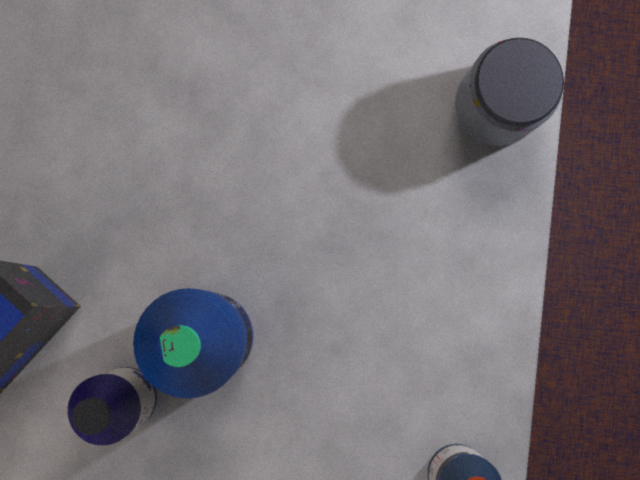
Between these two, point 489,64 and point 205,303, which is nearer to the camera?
point 205,303

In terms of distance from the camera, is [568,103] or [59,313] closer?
[59,313]

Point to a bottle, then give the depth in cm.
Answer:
(111, 405), 96.6 cm

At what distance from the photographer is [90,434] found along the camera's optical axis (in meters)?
0.939

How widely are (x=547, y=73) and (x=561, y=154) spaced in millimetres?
1002

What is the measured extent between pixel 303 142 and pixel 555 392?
1.011m

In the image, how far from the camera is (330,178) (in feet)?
3.791

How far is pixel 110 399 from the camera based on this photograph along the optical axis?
970 mm

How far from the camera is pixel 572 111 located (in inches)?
79.80

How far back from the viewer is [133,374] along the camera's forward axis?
3.546 feet

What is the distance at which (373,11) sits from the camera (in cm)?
116.7

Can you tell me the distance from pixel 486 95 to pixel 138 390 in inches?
16.35

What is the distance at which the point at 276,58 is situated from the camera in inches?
45.74

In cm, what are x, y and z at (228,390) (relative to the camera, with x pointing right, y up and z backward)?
(-9.2, -15.1, -114.0)

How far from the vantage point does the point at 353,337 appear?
1146 millimetres

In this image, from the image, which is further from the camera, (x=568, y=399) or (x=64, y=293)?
(x=568, y=399)

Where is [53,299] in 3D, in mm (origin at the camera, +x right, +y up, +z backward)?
(-244, -54, -1042)

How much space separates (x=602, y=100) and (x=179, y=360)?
4.538 feet
